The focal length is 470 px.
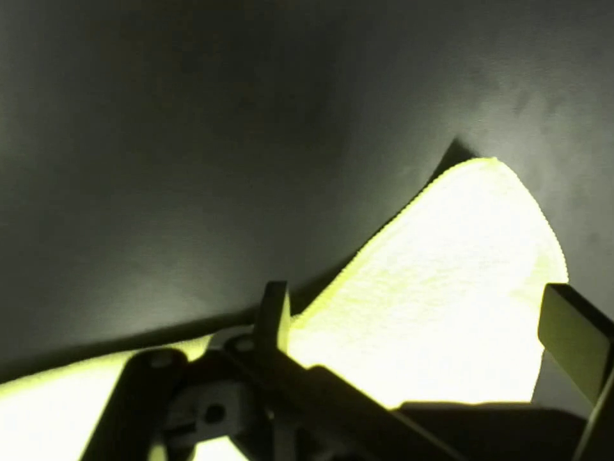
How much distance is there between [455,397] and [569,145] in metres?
0.16

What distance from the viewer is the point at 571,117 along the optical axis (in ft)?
0.79

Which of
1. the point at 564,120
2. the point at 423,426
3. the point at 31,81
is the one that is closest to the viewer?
the point at 423,426

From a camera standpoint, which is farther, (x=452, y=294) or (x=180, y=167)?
(x=452, y=294)

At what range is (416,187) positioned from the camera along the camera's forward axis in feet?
0.81

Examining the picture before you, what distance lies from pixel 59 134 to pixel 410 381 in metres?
0.23

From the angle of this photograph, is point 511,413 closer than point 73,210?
Yes

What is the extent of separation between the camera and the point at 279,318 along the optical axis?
5.12 inches

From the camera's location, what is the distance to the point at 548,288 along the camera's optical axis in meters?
0.15

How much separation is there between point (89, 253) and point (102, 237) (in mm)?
11

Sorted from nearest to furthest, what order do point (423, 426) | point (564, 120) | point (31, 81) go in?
point (423, 426)
point (31, 81)
point (564, 120)

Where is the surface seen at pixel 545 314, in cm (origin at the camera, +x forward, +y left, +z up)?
(15.4, -8.0, -2.8)

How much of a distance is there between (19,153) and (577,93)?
274 mm

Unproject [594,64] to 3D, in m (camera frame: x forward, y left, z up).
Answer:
(0.232, -0.146, 0.084)

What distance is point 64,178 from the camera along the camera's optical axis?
8.98 inches

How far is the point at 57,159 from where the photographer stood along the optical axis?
0.736ft

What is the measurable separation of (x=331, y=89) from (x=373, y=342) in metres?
0.14

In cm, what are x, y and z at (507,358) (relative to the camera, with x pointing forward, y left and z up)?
(28.6, -12.5, -7.9)

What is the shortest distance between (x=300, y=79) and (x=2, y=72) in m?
0.13

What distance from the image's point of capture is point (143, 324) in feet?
0.85

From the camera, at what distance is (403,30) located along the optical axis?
217 mm

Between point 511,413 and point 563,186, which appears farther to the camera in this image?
point 563,186

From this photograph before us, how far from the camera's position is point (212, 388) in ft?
0.36
